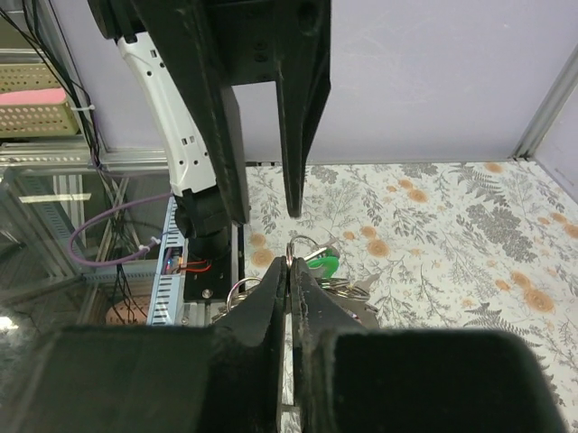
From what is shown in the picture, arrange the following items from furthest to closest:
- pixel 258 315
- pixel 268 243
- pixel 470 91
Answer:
pixel 470 91
pixel 268 243
pixel 258 315

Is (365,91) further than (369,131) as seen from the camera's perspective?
No

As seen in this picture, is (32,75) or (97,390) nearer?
(97,390)

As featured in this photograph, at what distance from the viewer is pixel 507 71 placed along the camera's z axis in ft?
2.449

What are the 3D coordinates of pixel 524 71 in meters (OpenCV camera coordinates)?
(0.499, -0.321, 0.751)

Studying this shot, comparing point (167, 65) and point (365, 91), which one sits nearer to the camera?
point (167, 65)

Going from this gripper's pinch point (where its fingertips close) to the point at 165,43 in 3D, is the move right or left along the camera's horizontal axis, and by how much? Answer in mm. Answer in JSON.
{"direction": "left", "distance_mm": 45}

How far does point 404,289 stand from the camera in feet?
1.845

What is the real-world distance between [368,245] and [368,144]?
31.6 centimetres

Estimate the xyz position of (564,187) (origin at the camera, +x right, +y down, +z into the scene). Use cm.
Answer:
(61.2, -7.5, 78.4)

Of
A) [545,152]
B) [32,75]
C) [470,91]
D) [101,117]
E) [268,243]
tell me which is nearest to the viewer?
[268,243]

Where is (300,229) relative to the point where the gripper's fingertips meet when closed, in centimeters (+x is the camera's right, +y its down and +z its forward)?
(1.5, -0.2, 49.2)

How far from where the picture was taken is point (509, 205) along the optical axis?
2.375 feet

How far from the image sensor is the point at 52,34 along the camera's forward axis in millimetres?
587

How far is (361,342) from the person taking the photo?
0.110 ft

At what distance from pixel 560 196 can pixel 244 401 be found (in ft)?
3.037

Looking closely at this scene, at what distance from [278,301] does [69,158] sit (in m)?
0.821

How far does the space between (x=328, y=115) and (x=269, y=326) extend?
74.6 centimetres

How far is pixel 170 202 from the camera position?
0.671 metres

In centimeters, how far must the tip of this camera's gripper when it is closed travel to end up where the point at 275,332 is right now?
7.7

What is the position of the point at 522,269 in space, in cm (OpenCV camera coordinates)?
(39.9, 8.4, 60.6)

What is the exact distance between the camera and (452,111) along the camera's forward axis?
0.802 m

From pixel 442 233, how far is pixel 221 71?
1.992ft

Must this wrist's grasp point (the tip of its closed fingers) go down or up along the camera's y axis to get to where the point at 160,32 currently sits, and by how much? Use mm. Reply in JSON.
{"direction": "up", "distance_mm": 85}

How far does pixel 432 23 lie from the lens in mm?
660

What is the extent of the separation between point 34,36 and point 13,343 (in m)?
0.485

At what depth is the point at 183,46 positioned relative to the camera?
12.6 centimetres
